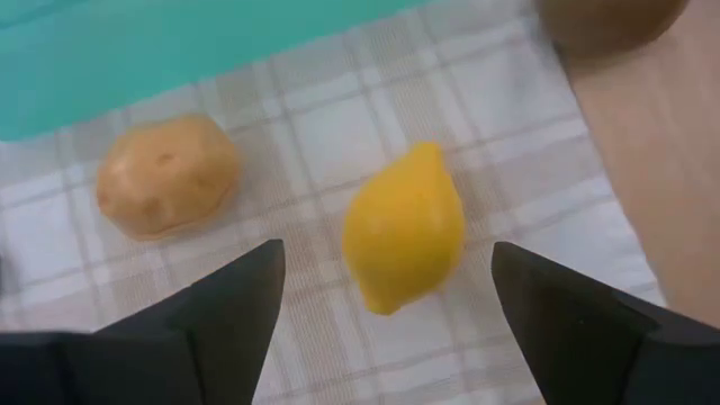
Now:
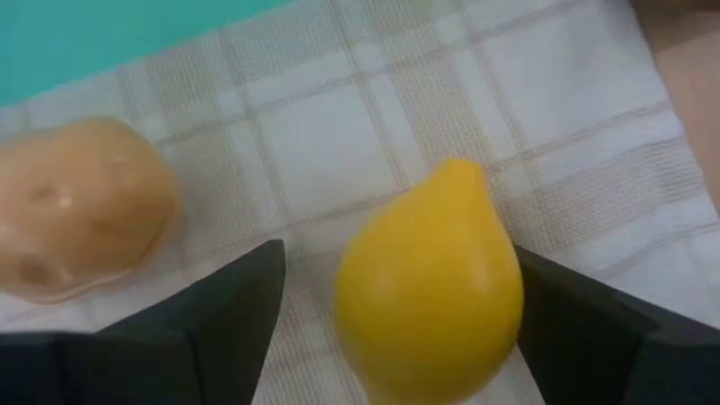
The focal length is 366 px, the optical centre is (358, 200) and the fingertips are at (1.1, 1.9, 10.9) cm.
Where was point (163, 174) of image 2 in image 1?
[233, 152]
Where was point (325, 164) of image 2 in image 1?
[338, 150]
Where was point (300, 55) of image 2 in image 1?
[323, 75]
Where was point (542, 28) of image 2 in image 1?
[492, 58]
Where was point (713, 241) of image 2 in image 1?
[611, 209]
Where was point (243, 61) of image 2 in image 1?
[282, 79]
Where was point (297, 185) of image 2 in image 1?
[318, 164]
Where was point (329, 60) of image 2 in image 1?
[342, 79]
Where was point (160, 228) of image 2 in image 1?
[225, 191]
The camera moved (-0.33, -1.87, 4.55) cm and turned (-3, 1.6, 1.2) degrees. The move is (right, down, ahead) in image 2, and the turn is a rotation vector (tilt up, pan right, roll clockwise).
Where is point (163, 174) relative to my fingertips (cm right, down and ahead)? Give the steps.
In image 1: (233, 152)
Lens distortion: small
Without the rotation = (233, 152) rotated by (3, -1.6, -1.2) degrees = (219, 135)
Shift in x = 219 − 163 = 56 px
Pixels from centre = 219 − 358 = -139 px
Depth = (focal length × move right − pixels from centre × move ahead) / shift = (366 × (-0.33) − (-139) × 4.55) / 56 = (-120.78 − (-632.45)) / 56 = 511.67 / 56 = 9.1 cm
Right of the camera = (x − centre x) × depth / focal length = (163 − 358) × 9.1 / 366 = -4.8 cm
Down from the camera = (y − centre y) × depth / focal length = (174 − 200) × 9.1 / 366 = -0.6 cm
From the fingertips = (right, down, depth) − fingertips = (-4.8, -0.6, 9.1) − (1.1, 1.9, 10.9) = (-5.9, -2.5, -1.8) cm
Between the fingers? no
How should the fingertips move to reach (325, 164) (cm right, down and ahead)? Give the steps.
In image 1: (338, 150)
Lens distortion: small
Without the rotation = (338, 150) rotated by (3, -1.6, -1.2) degrees = (326, 131)
Shift in y = 131 − 164 = -33 px
Pixels from centre = 131 − 200 = -69 px
Depth = (focal length × move down − pixels from centre × move ahead) / shift = (366 × (-1.87) − (-69) × 4.55) / (-33) = (-684.42 − (-313.95)) / (-33) = -370.47 / (-33) = 11.2 cm
Right of the camera = (x − centre x) × depth / focal length = (325 − 358) × 11.2 / 366 = -1.0 cm
Down from the camera = (y − centre y) × depth / focal length = (164 − 200) × 11.2 / 366 = -1.1 cm
From the fingertips = (right, down, depth) − fingertips = (-1.0, -1.1, 11.2) − (1.1, 1.9, 10.9) = (-2.1, -3.0, 0.3) cm
Between the fingers? no
